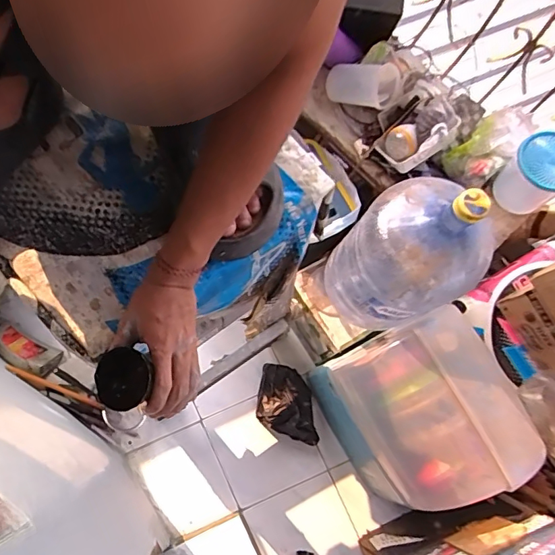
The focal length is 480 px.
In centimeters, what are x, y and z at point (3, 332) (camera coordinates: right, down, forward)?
(-81.1, 15.8, 130.7)

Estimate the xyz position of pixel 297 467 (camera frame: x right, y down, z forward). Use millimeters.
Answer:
(62, 584, 1410)

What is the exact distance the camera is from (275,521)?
1.352 meters

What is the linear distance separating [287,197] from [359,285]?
22.84 inches

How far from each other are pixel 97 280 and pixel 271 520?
113.3 centimetres

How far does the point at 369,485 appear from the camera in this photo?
4.534 feet

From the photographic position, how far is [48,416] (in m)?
1.101

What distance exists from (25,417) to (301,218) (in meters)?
0.777

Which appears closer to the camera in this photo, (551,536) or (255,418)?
(551,536)

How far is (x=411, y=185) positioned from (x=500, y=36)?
2.094 ft

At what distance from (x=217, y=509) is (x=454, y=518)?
66.2 centimetres

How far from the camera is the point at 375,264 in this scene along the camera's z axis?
1000 mm

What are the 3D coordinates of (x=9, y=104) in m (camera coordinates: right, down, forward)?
(-0.262, -0.167, 0.464)

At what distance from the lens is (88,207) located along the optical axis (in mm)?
536

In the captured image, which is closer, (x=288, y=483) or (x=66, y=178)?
(x=66, y=178)

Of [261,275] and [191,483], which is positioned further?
[191,483]

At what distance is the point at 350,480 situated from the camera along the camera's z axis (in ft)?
4.666

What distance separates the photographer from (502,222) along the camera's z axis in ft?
4.297

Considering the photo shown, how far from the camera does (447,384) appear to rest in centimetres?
106.9

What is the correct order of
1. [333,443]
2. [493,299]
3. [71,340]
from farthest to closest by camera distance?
[333,443]
[493,299]
[71,340]

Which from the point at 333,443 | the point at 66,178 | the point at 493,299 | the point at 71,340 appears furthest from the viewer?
the point at 333,443

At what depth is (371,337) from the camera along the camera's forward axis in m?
1.287

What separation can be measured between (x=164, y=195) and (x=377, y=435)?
906 mm
